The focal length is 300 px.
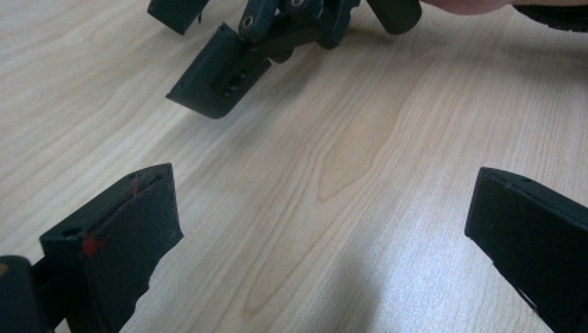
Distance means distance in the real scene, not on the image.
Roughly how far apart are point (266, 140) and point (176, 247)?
68 mm

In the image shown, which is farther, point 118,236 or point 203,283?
point 203,283

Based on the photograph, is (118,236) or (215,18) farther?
(215,18)

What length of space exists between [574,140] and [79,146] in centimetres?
27.6

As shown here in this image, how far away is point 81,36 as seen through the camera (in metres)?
0.191

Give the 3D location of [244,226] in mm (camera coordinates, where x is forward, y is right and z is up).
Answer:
(136, -22, -27)

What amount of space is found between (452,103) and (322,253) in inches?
5.01

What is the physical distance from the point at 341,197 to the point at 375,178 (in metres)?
0.022

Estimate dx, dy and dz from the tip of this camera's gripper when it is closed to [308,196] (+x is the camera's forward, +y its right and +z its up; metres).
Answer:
(0.033, -0.003, -0.007)

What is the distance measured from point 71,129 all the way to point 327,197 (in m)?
0.137

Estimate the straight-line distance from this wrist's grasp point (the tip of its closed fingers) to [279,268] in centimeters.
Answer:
4.2

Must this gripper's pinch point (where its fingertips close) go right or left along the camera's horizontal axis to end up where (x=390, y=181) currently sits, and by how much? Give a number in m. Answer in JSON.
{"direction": "right", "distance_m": 0.040}

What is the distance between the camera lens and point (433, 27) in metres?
0.224

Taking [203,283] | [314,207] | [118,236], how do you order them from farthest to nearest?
1. [314,207]
2. [203,283]
3. [118,236]

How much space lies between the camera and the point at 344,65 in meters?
0.195

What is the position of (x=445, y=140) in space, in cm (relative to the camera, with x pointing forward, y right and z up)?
(17.0, 8.6, 1.5)

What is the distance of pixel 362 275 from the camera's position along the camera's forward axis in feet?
0.423

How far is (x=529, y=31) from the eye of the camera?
23.1 centimetres

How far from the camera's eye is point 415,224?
14.3cm

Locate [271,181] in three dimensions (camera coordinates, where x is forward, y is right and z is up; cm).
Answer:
(14.9, -1.1, -0.7)

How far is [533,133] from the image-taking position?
0.178 metres

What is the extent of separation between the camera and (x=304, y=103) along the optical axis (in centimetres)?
17.6

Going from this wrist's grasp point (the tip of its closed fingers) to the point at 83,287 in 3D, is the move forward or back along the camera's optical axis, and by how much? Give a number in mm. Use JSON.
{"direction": "back", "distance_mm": 57}

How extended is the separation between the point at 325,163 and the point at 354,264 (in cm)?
5.2

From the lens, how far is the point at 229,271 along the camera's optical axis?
12.6cm

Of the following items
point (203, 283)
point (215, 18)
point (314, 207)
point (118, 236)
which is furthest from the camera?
point (215, 18)

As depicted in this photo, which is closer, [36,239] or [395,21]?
[36,239]
